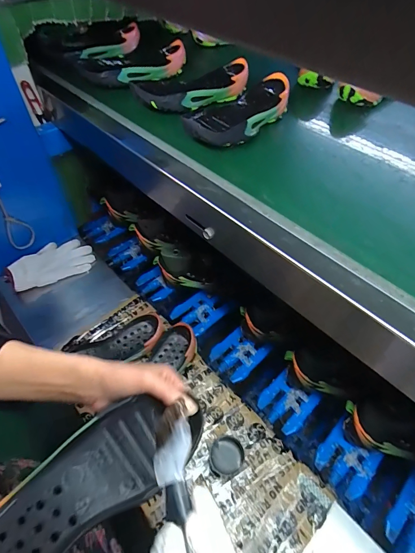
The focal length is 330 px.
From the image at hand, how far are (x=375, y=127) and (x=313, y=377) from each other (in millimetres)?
499

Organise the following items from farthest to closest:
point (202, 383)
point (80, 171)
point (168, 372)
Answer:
point (80, 171), point (202, 383), point (168, 372)

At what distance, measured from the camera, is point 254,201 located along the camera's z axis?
442 mm

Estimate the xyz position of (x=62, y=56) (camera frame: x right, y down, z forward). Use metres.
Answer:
(-0.337, -0.513, 0.749)

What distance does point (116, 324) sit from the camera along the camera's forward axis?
0.757m

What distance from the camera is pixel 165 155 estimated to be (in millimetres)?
528

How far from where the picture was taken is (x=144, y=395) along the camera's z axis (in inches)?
14.35

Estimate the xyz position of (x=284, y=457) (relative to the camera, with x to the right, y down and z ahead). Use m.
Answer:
(0.135, 0.317, 0.597)

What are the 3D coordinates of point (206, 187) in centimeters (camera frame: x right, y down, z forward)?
(-0.1, -12.7, 46.1)

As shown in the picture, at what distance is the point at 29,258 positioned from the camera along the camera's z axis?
82.9 cm

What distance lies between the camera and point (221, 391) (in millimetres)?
667

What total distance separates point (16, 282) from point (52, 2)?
0.592 metres

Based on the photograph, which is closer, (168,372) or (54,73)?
(168,372)

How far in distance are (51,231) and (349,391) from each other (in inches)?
32.37

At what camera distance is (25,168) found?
78.2 centimetres

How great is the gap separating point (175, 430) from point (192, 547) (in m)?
0.069

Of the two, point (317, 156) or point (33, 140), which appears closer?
point (317, 156)

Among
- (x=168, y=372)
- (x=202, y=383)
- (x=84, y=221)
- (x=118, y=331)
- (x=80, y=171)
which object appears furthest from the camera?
(x=84, y=221)

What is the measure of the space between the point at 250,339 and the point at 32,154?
66.6 centimetres

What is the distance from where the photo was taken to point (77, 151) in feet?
2.568

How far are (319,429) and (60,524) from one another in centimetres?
66.8

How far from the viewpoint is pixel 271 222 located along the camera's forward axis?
420 millimetres

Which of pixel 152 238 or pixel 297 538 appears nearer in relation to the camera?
pixel 297 538
